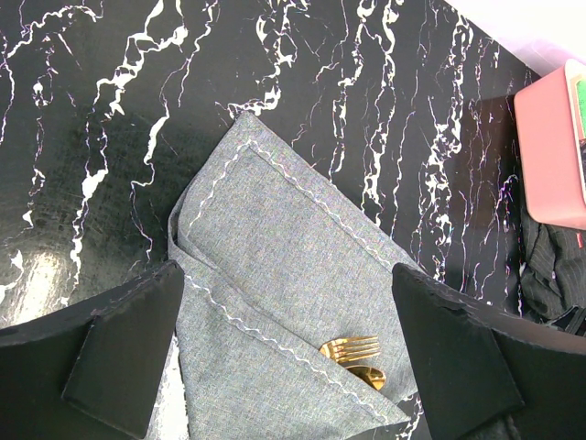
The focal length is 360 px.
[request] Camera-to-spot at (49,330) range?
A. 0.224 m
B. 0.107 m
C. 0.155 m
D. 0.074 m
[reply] D
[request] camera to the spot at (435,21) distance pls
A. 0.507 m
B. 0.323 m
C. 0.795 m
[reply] A
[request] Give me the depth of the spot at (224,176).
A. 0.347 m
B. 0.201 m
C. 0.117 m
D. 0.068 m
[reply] A
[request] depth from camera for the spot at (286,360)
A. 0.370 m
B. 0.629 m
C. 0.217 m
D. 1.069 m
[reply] A
